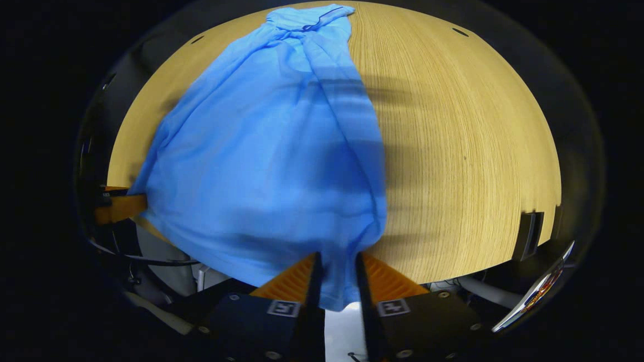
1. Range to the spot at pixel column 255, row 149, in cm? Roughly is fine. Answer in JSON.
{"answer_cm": 14}
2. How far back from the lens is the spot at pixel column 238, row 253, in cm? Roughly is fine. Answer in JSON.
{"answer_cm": 13}
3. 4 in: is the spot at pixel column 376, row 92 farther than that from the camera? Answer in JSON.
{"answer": true}
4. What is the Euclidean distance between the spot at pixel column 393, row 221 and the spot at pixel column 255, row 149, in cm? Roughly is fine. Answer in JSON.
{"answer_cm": 13}
